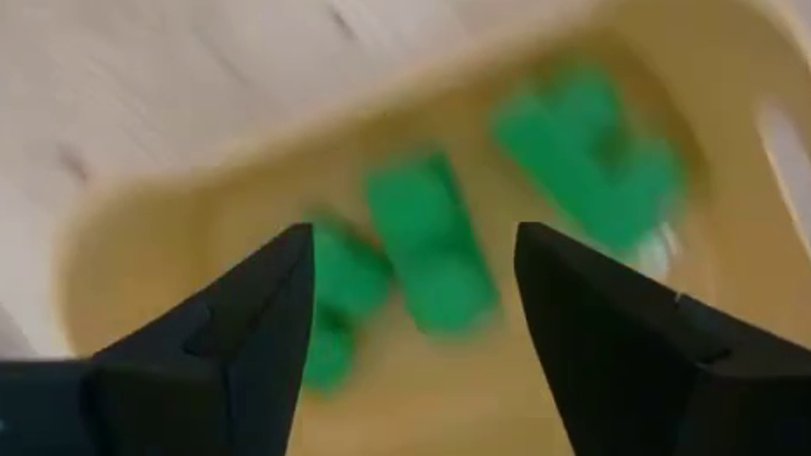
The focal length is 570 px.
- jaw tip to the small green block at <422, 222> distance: 0.07 meters.
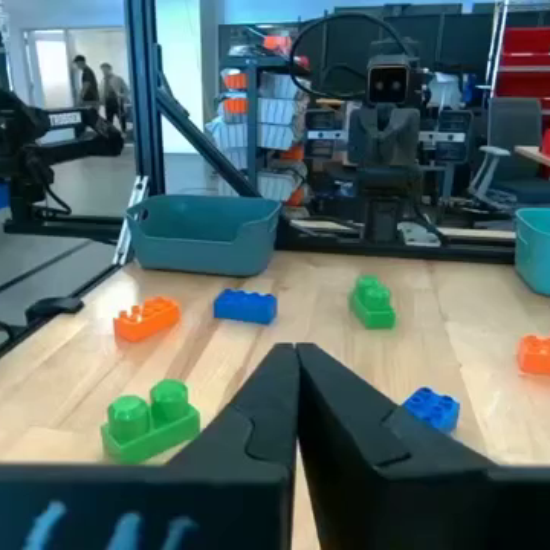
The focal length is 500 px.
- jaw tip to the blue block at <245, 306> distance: 0.40 meters.
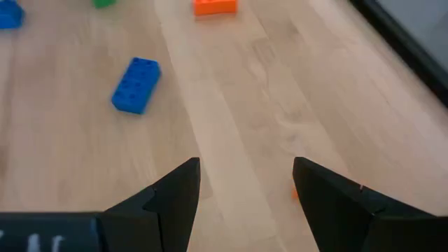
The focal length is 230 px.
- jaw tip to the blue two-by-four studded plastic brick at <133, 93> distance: 0.18 meters.
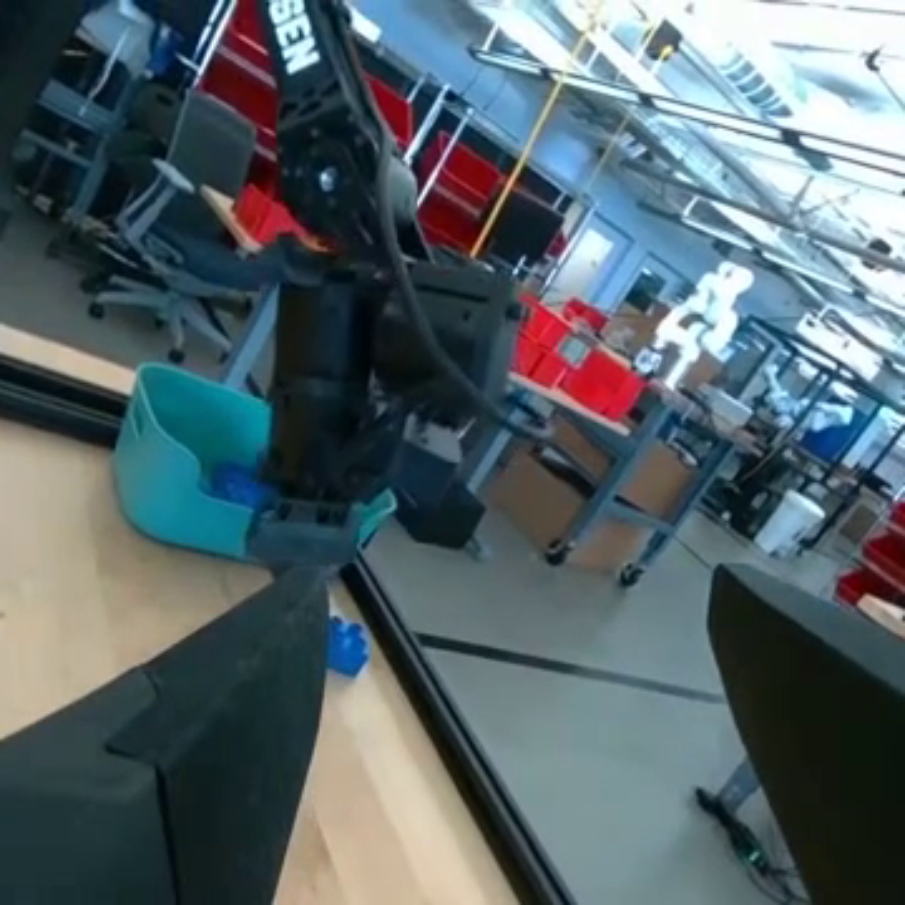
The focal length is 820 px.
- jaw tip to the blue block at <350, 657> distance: 0.44 meters.
